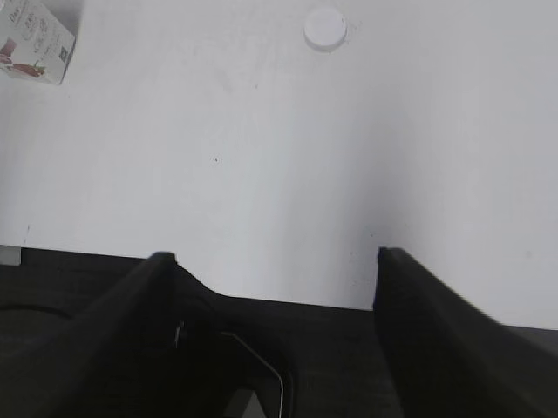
claw alignment to the cap (millimeters):
right by 52 / up by 47
fingertip advance needed to reach the cap (millimeters):
327
